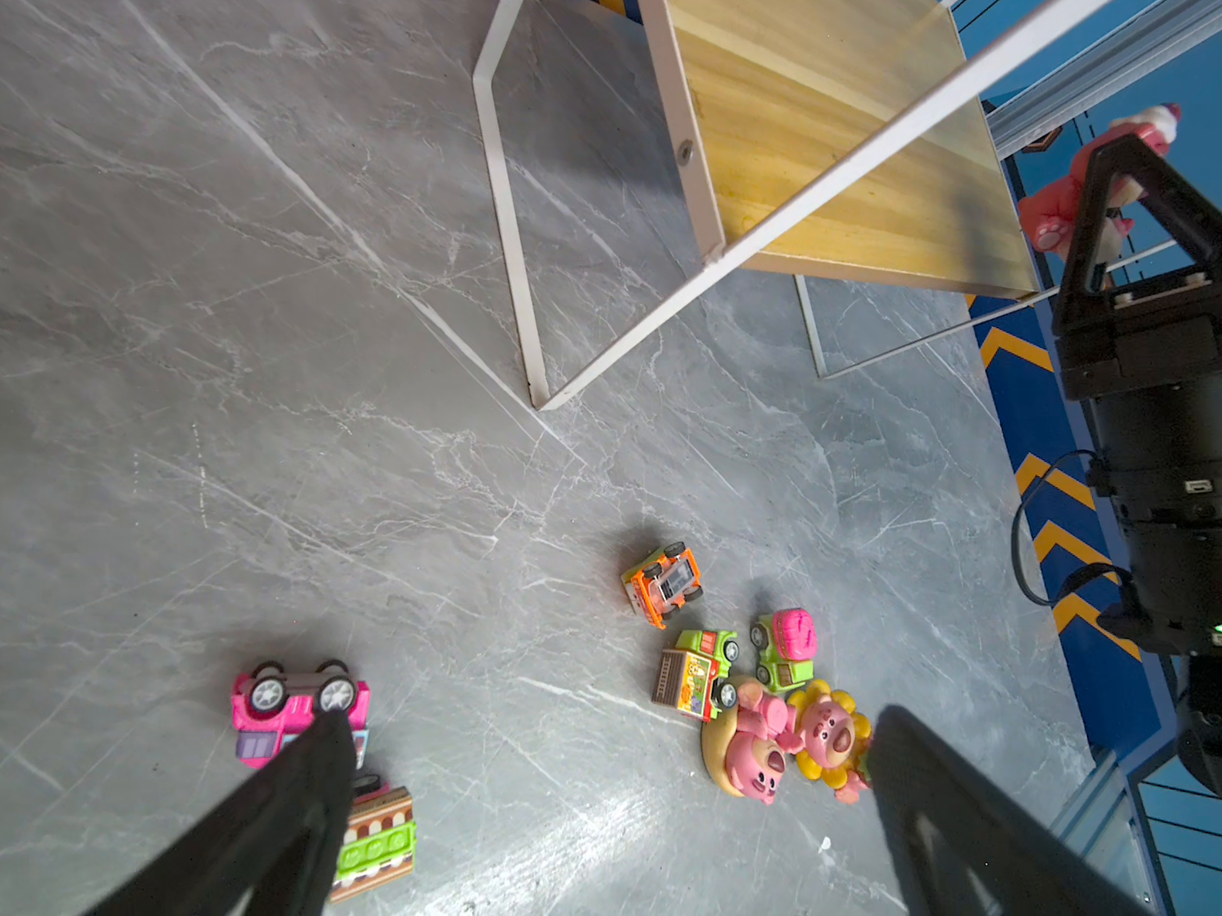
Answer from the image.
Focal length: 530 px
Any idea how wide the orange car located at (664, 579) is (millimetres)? 44 millimetres
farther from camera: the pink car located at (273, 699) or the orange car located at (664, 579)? My answer is the orange car.
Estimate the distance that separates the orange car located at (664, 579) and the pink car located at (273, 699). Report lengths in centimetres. Looks like 18.3 centimetres.
